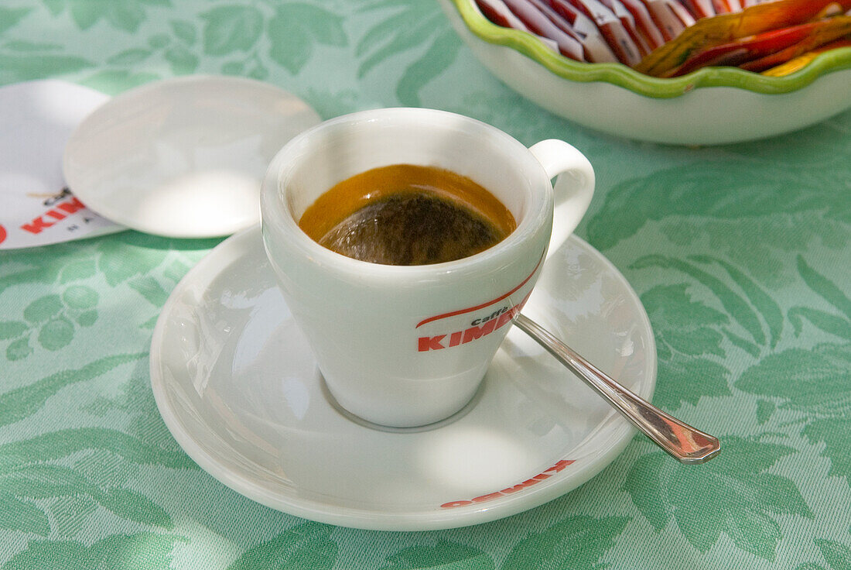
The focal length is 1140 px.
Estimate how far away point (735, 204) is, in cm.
35.1
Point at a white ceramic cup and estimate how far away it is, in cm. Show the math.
Location: (422, 305)
Edge pixels: (332, 394), (498, 131)
Apparent size = sqrt((498 - 332)**2 + (394 - 131)**2) = 311 px
True size ~ 6.8 cm
Distance from the camera = focal length * true size / apparent size = 1140 * 6.8 / 311 = 24.9 cm
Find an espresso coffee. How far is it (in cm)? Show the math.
Location: (408, 215)
Edge pixels: (299, 221), (513, 218)
Apparent size = sqrt((513 - 299)**2 + (221 - 218)**2) = 214 px
True size ~ 5.2 cm
Distance from the camera = focal length * true size / apparent size = 1140 * 5.2 / 214 = 27.7 cm
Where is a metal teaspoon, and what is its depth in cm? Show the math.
Location: (630, 403)
Edge pixels: (514, 320), (708, 459)
Apparent size = sqrt((708 - 514)**2 + (459 - 320)**2) = 239 px
True size ~ 5.3 cm
Distance from the camera = focal length * true size / apparent size = 1140 * 5.3 / 239 = 25.3 cm
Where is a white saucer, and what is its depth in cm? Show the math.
Location: (385, 473)
Edge pixels: (154, 394), (647, 398)
Apparent size = sqrt((647 - 154)**2 + (398 - 394)**2) = 493 px
True size ~ 11.5 cm
Distance from the camera = focal length * true size / apparent size = 1140 * 11.5 / 493 = 26.6 cm
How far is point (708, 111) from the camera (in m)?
0.326
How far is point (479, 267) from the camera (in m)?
0.231
